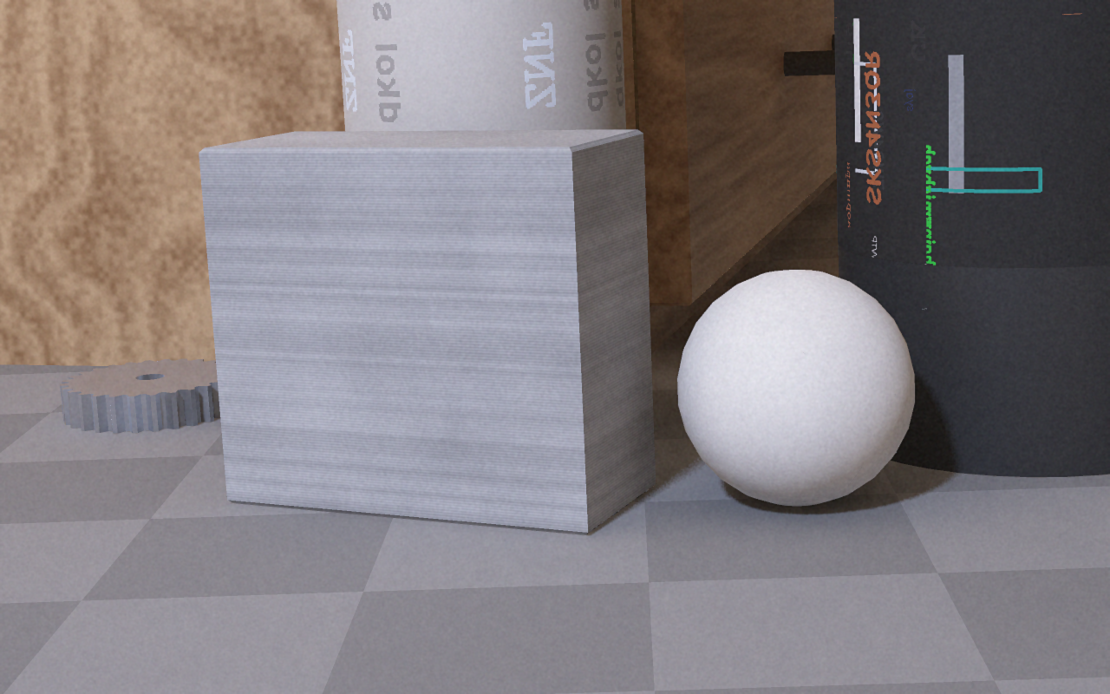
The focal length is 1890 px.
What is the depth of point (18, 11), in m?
0.486
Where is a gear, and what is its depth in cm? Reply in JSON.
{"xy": [142, 396], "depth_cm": 42.4}
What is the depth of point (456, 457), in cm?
33.9
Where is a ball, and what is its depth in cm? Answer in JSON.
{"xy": [796, 387], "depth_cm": 32.2}
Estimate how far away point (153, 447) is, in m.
0.410
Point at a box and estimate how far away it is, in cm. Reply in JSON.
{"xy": [434, 324], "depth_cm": 33.6}
